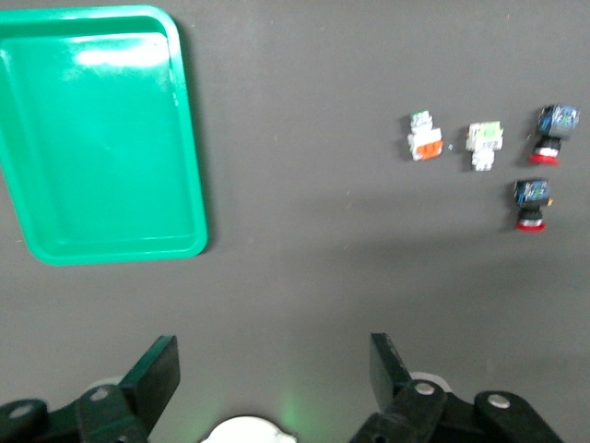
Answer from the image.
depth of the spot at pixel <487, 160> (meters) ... 0.49
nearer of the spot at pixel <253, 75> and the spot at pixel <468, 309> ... spot at pixel <253, 75>
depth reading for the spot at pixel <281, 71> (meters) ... 0.48
